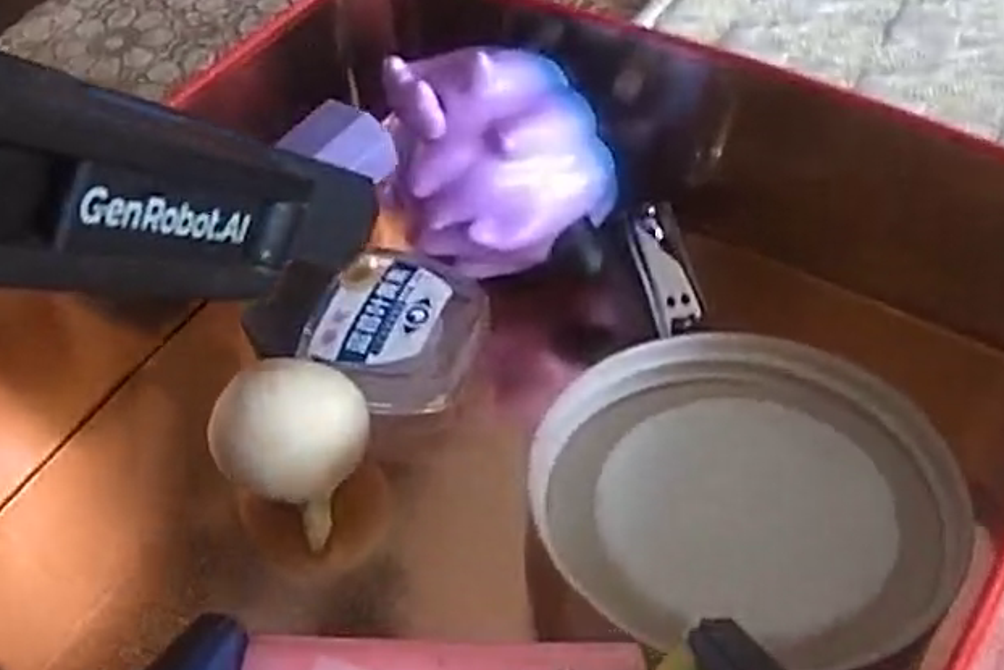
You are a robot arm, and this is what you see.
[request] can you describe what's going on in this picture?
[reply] a few odds and ends are sitting in a red-edged box, including a shiny purple spiky thing, a small clear container with a label, a cream ball-shaped piece and a round whitish lid or dish. a black gripper arm reaches in from the left, and something pink is at the bottom edge.
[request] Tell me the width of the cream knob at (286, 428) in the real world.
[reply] 3.0 cm
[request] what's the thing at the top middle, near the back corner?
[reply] a shiny purple lump with stubby spikes
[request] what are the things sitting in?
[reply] they're in a box with red edges and a shiny, brownish-orange inside.
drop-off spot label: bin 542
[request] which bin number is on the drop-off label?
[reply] the label says bin 542.
